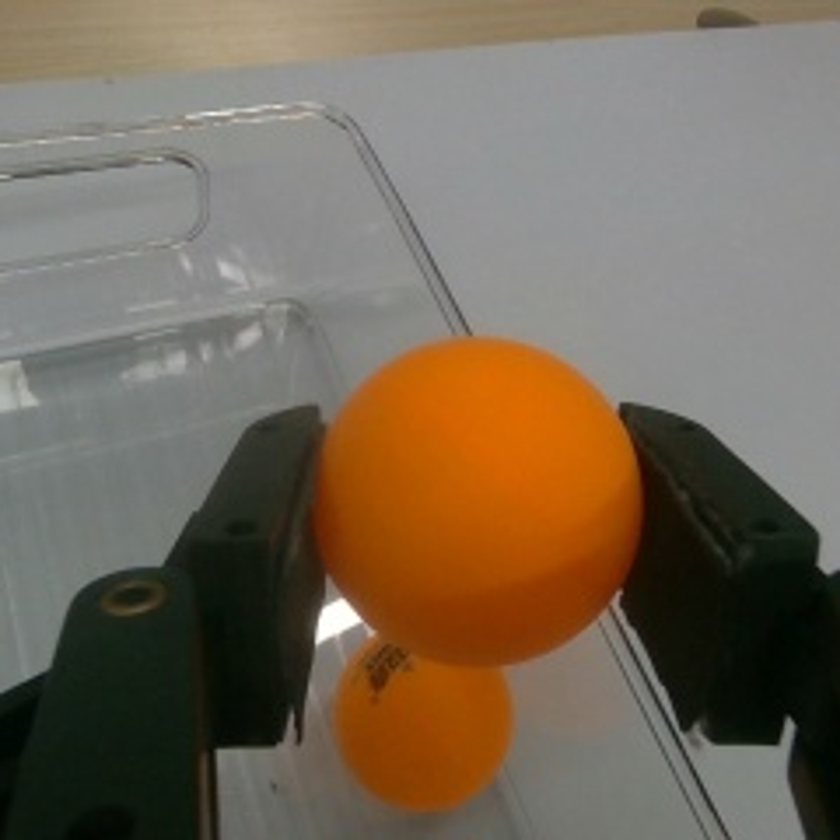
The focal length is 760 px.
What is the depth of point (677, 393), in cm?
26.9
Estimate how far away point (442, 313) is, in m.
0.26
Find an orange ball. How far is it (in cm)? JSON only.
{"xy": [425, 712], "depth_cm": 15.7}
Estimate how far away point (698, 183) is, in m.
0.33
